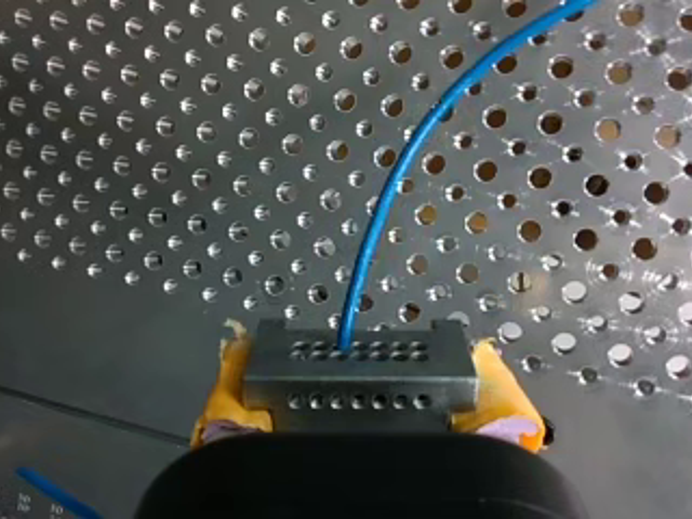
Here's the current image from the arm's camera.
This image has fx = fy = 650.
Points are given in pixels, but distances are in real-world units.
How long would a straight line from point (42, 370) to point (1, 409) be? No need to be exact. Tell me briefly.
Somewhere around 3 centimetres.
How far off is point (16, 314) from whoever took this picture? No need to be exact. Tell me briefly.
About 32 centimetres.
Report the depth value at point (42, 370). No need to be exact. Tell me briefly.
Point (42, 370) sits about 32 centimetres away.
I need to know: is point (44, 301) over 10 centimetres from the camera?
Yes
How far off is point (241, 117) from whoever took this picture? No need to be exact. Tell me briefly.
Maybe 28 centimetres.
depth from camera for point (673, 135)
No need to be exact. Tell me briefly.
I'd estimate 23 centimetres.
